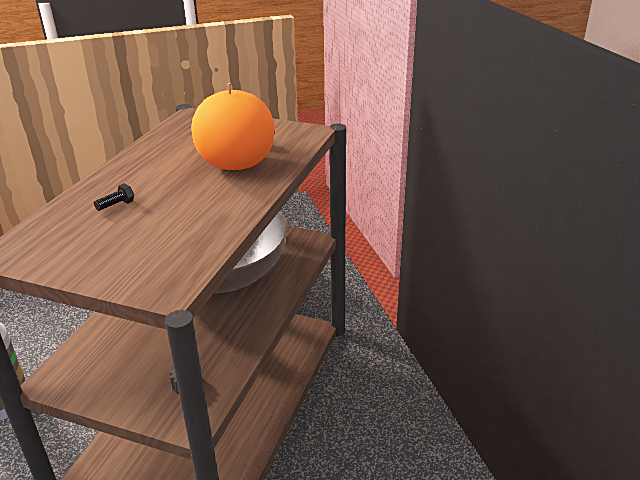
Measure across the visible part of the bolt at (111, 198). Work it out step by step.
Real size ≈ 3.5 cm
Edges: (94, 205), (131, 190)
Size in the image = √((131 - 94)² + (205 - 190)²) = 40 px
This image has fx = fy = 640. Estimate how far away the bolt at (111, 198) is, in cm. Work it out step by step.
Distance from the camera = focal length × real size / size in the image = 640 × 3.5 / 40 = 56.0 cm
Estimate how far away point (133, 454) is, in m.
0.698
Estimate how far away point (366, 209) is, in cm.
215.5
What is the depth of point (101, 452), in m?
0.701
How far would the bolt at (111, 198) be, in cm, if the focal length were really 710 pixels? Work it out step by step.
Distance from the camera = focal length × real size / size in the image = 710 × 3.5 / 40 = 62.1 cm
